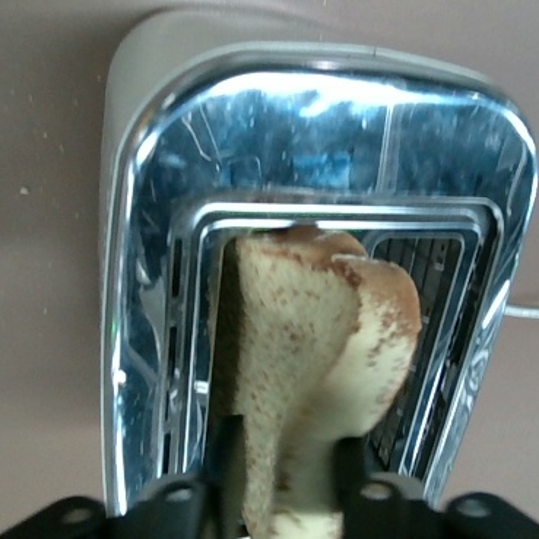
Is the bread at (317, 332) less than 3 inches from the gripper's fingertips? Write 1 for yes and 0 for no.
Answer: 1
